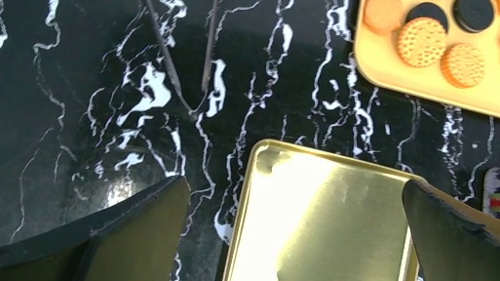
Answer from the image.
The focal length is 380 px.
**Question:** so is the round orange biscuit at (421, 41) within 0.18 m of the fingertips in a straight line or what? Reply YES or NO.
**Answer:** NO.

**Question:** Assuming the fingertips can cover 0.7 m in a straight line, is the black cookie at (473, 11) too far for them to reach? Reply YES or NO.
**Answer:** NO.

